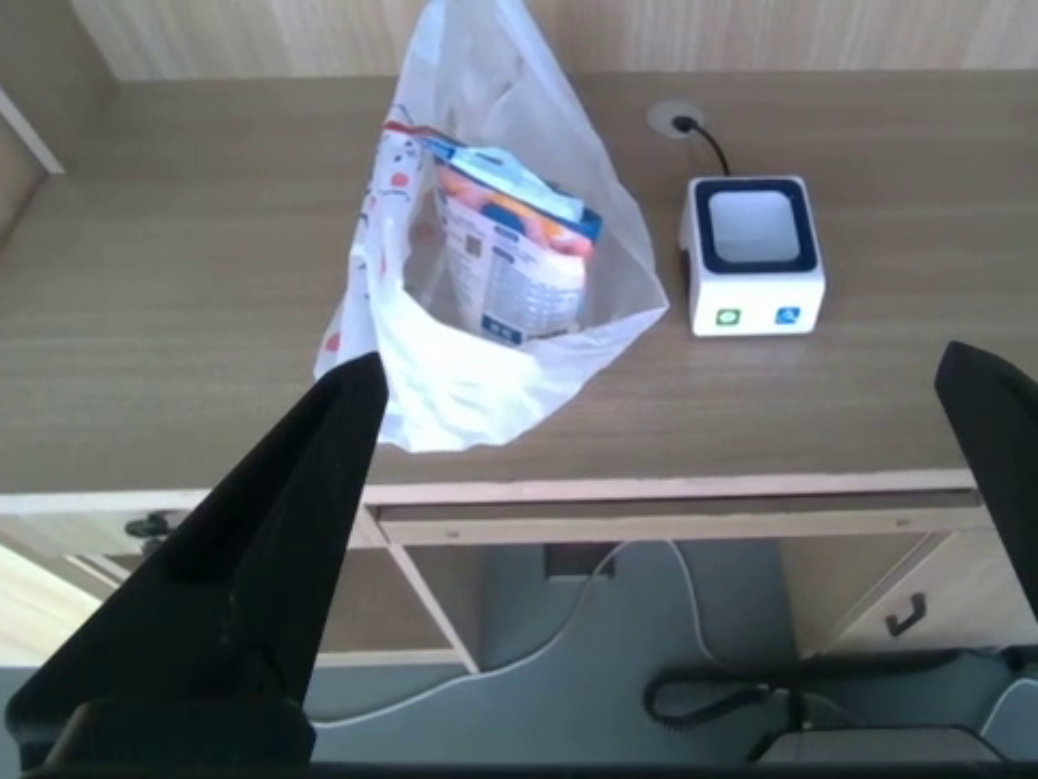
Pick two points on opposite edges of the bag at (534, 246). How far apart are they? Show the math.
True size ≈ 20.3 cm
Opposite edges: (365, 197), (658, 282)
Apparent size = sqrt((658 - 365)^2 + (282 - 197)^2) = 305 px
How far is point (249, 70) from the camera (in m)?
0.73
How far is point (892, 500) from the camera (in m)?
0.57
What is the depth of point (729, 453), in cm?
50.2
